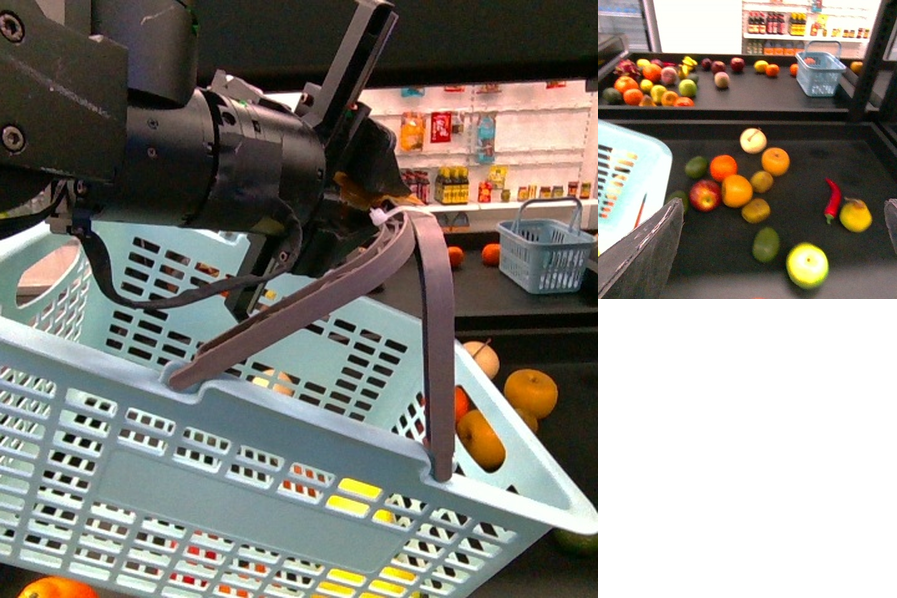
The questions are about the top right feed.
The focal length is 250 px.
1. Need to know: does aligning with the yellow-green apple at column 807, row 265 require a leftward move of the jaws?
no
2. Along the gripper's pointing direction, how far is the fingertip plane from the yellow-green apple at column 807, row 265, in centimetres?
Estimated 23.6 centimetres.
